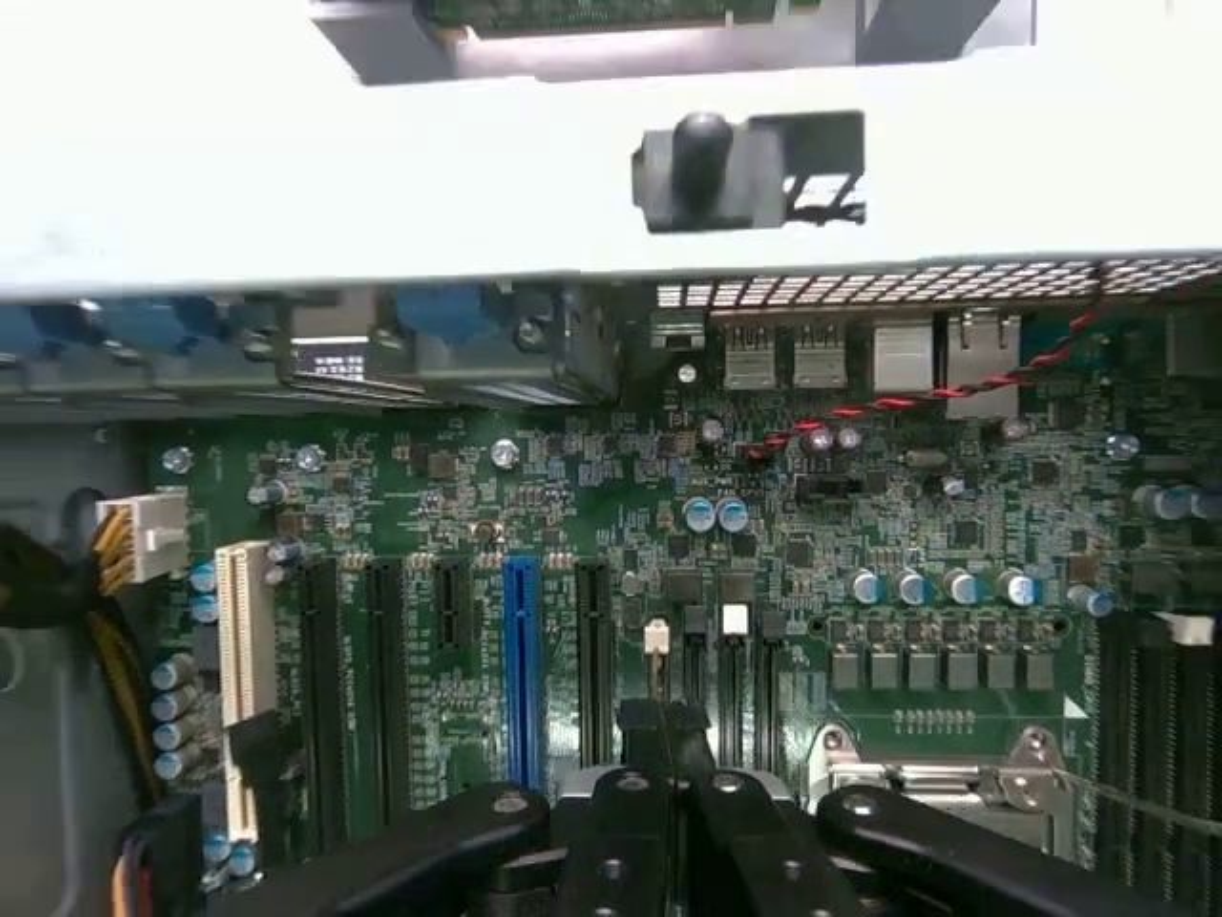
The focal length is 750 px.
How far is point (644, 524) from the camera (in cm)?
21.5
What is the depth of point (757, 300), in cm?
16.7
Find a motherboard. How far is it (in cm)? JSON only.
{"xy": [884, 602], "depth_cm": 21.0}
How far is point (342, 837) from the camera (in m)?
0.225
